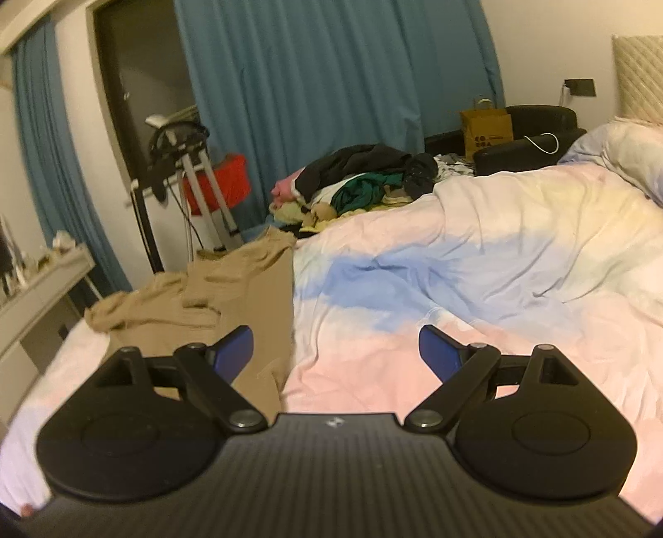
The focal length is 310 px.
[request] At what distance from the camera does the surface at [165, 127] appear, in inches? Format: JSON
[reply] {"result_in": 36.8}
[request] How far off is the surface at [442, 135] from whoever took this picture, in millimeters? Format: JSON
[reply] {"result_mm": 1567}
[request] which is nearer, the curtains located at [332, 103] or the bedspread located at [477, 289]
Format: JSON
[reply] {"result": "bedspread"}
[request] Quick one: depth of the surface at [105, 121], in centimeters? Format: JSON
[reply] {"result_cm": 132.9}
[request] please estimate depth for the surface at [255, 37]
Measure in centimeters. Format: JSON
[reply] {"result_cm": 122.8}
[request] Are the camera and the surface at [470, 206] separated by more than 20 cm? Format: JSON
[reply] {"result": true}
